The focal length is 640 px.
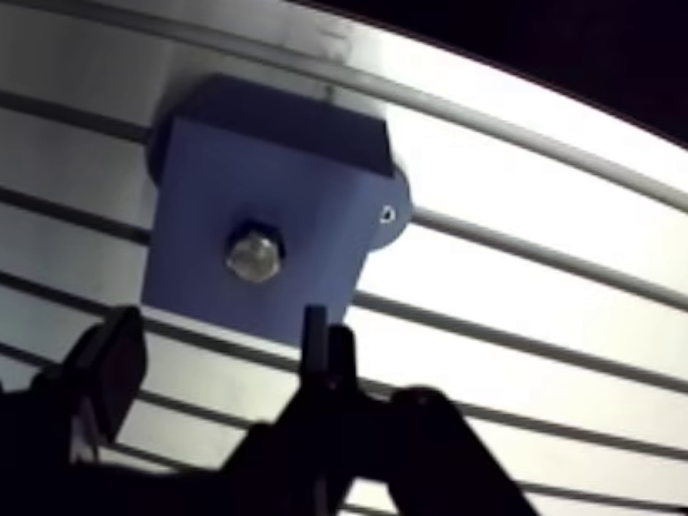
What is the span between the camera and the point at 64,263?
0.304 meters

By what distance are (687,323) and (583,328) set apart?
0.063 metres

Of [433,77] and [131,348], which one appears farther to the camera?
[433,77]

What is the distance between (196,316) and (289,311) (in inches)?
1.38

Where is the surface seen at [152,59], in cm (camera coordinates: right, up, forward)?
(-8.1, 8.5, 25.6)

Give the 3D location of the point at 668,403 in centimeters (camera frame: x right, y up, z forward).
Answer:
(19.2, -8.5, 33.7)

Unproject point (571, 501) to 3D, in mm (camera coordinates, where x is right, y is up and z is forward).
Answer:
(149, -159, 378)

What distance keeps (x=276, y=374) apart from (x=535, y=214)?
154 millimetres

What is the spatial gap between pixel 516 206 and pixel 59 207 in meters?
0.219

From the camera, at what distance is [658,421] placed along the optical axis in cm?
34.3

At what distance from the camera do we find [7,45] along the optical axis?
9.90 inches

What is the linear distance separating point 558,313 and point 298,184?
0.548 feet

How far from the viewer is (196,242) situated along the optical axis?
0.711 ft

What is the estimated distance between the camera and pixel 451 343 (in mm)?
319

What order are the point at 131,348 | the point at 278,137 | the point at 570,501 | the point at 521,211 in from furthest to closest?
1. the point at 570,501
2. the point at 521,211
3. the point at 278,137
4. the point at 131,348

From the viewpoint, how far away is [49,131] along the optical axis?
271 mm

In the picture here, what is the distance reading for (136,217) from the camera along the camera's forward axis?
29.1 centimetres

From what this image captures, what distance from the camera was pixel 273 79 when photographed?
259mm

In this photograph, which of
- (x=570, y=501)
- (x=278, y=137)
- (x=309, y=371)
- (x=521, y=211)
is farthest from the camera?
(x=570, y=501)

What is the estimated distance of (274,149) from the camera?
201 mm

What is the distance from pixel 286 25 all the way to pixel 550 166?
0.423ft

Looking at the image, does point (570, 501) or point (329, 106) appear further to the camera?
point (570, 501)
